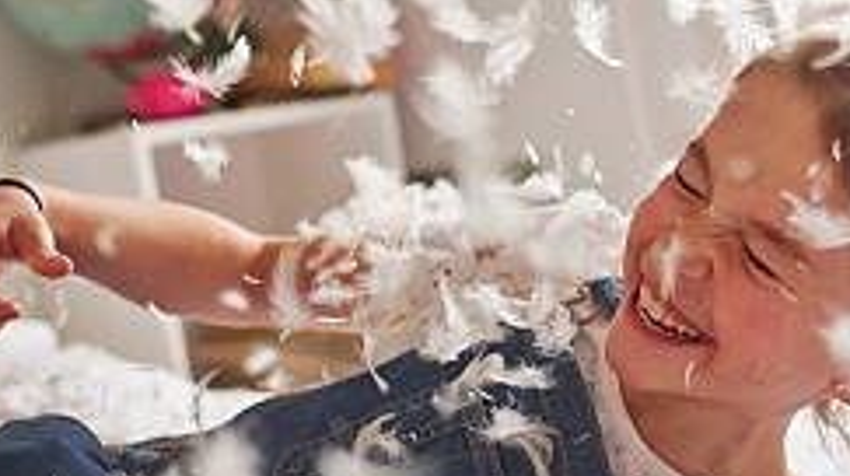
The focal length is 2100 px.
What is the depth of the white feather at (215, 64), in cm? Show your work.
Edge pixels: (188, 87), (250, 38)
True size ~ 5.0 cm
Size in pixels = sqrt((250 - 188)**2 + (87 - 38)**2) = 79 px
Depth = focal length * true size / size in pixels = 2100 * 5.0 / 79 = 132.9 cm
